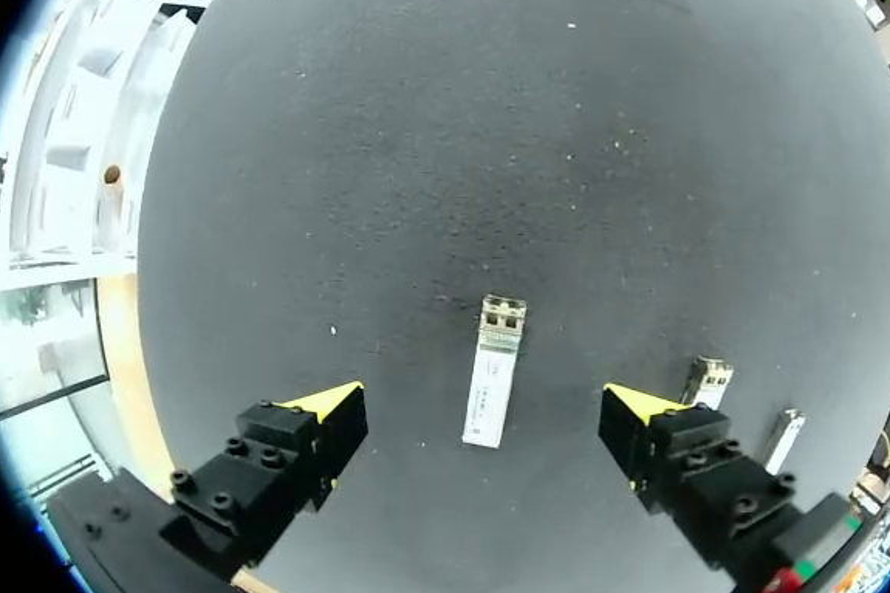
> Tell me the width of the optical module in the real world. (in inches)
about 0.6 inches
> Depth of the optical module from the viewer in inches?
about 4.4 inches
